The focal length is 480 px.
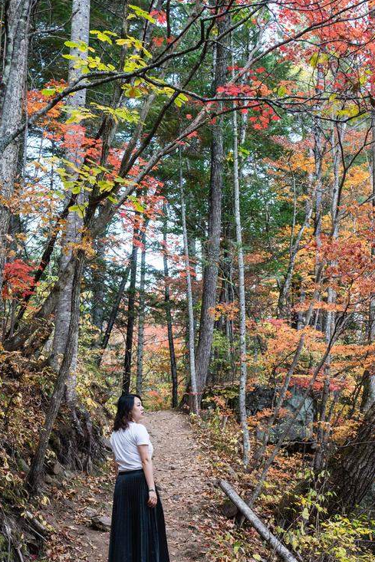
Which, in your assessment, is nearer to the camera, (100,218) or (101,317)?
(100,218)

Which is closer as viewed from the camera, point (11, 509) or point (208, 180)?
point (11, 509)

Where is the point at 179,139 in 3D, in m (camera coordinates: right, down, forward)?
(-0.07, -1.10, 3.66)

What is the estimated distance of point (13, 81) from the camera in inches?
163

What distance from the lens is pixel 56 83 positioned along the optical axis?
5.58 meters

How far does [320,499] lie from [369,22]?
7553 mm

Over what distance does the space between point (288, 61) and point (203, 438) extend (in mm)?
10036

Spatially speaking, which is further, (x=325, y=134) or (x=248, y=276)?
(x=248, y=276)

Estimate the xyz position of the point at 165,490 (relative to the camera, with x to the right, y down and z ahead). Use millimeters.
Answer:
(-350, 3339, 7913)

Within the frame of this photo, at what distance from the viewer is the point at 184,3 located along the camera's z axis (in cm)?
1032

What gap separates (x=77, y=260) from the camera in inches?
199

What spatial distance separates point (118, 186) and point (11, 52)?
1437mm

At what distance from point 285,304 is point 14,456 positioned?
656 centimetres

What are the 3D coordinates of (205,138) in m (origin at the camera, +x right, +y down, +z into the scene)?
(0.58, -4.66, 15.34)

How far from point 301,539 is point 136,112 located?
462 centimetres

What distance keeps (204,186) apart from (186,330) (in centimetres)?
601

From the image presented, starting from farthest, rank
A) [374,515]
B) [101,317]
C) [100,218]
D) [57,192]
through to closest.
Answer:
1. [101,317]
2. [374,515]
3. [57,192]
4. [100,218]

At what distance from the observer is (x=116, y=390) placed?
49.2 ft

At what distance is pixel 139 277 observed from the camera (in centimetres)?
1926

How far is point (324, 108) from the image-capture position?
12.9 ft

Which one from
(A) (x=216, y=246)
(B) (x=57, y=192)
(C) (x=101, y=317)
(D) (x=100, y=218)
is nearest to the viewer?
(D) (x=100, y=218)

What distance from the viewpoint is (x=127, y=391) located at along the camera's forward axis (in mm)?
15621

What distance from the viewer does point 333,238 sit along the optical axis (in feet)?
22.6
